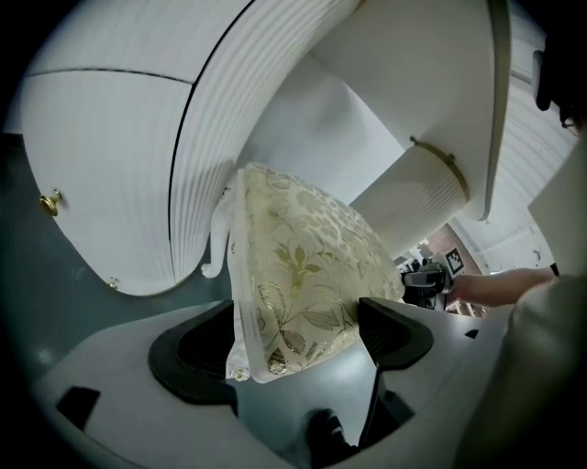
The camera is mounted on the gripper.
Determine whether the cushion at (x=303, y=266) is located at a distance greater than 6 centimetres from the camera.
Yes
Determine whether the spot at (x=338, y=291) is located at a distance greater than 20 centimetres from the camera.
No
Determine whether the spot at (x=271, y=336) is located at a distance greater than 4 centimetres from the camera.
Yes
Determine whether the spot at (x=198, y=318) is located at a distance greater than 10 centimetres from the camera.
No
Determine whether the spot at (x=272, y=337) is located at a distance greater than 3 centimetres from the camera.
Yes
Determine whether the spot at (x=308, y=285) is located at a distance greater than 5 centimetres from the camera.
Yes
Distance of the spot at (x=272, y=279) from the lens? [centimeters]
9 centimetres
